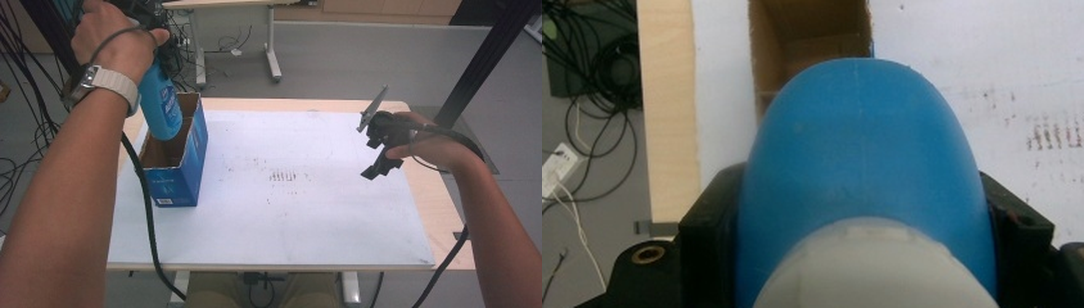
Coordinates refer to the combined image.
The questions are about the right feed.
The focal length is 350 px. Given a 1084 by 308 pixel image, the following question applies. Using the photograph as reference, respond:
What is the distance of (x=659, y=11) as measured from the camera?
1.632ft

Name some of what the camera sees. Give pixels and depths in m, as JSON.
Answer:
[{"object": "bottle", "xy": [860, 156], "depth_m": 0.076}, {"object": "box", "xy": [812, 20], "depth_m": 0.393}]

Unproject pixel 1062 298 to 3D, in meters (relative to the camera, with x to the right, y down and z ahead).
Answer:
(0.047, 0.027, 0.064)

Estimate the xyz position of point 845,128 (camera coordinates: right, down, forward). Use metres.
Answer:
(0.008, -0.006, 0.080)

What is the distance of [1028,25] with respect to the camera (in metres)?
0.419

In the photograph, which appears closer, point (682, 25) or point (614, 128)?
point (682, 25)

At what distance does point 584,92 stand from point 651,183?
3.121 feet

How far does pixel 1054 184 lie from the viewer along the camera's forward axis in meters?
0.411

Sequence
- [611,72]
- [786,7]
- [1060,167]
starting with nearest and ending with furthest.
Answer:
[786,7] → [1060,167] → [611,72]

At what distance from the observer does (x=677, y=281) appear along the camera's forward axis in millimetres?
62

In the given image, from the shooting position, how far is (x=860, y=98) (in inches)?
3.35

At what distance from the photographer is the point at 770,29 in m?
0.366

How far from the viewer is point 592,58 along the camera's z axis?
3.915 feet

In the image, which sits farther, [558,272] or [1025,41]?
[558,272]

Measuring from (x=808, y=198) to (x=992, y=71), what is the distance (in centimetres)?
42.7

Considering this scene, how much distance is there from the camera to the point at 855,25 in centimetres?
41.6

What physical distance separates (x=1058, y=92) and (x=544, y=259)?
63.38 inches

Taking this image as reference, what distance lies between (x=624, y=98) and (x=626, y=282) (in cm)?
131.0
